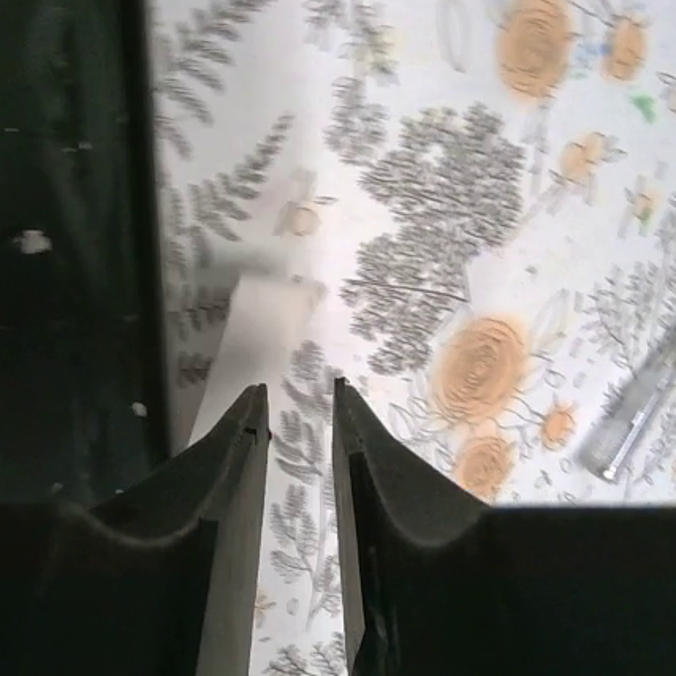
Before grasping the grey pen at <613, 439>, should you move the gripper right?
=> yes
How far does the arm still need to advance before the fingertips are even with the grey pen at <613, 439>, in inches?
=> 2.0
